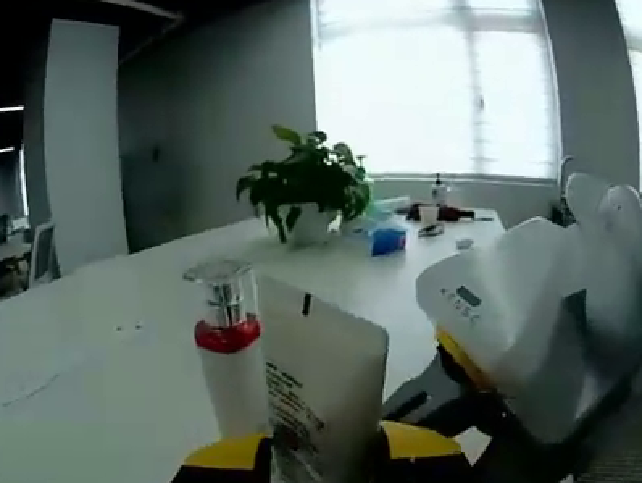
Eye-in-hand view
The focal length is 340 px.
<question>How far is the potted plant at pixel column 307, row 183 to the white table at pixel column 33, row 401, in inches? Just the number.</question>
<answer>31.9</answer>
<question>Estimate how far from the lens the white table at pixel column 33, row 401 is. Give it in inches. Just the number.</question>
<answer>10.8</answer>
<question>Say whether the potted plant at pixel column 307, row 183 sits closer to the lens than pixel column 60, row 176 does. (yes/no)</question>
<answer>Yes.</answer>
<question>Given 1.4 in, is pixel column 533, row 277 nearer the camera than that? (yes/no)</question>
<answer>No.</answer>
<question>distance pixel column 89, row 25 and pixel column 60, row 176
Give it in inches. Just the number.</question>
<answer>56.6</answer>
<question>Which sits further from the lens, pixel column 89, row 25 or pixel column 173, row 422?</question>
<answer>pixel column 89, row 25</answer>
